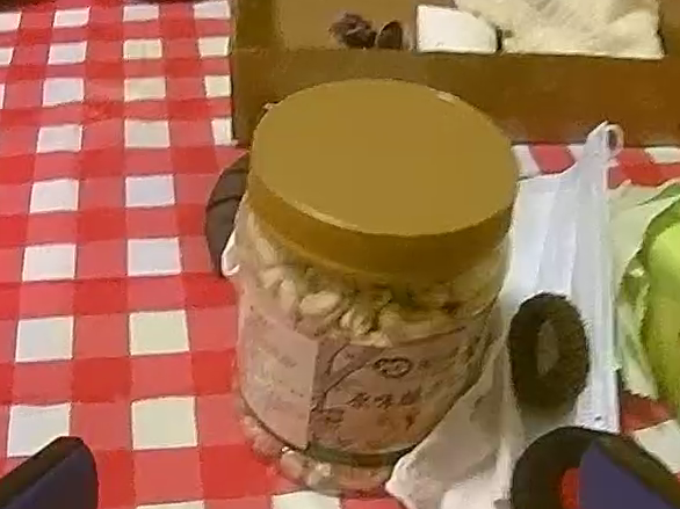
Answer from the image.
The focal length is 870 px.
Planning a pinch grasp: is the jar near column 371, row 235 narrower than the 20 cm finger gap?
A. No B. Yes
B.
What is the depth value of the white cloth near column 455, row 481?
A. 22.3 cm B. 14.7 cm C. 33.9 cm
C.
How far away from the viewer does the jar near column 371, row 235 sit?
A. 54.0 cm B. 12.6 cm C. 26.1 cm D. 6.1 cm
C.
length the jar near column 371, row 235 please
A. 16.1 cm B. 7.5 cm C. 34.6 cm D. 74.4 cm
A.
